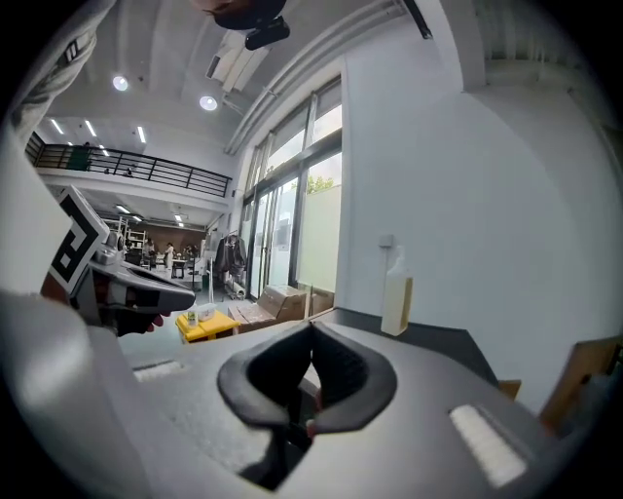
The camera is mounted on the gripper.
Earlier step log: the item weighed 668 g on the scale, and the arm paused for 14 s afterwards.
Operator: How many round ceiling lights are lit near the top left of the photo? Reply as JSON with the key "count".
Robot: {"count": 2}
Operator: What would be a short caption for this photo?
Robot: Gripper's view of a bright workspace
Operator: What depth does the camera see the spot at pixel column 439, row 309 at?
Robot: 0.61 m
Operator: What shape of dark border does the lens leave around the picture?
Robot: A round, fisheye-style vignette
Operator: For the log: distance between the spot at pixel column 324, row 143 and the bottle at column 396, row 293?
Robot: 1.97 m
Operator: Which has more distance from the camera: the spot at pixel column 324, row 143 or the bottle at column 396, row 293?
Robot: The spot at pixel column 324, row 143
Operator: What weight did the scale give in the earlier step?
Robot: The scale gave a weight of 668 g.
